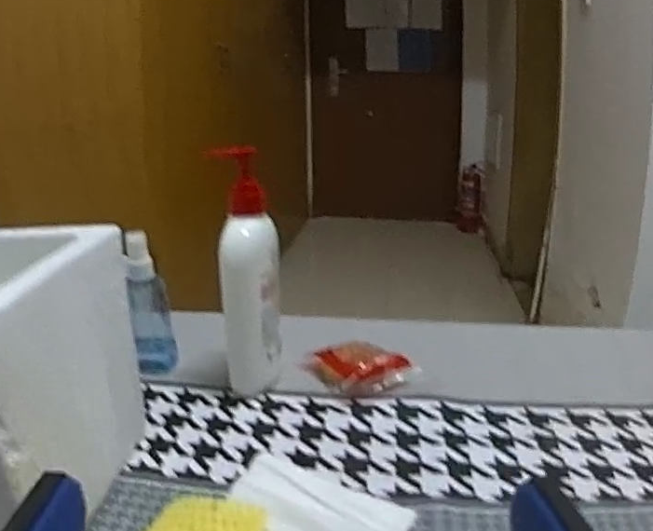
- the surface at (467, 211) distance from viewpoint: 370.8 centimeters
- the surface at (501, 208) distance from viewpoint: 304.7 centimeters
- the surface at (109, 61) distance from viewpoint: 138.3 centimeters
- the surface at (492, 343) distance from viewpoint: 54.6 centimeters
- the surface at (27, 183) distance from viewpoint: 152.9 centimeters
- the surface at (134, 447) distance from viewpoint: 38.4 centimeters
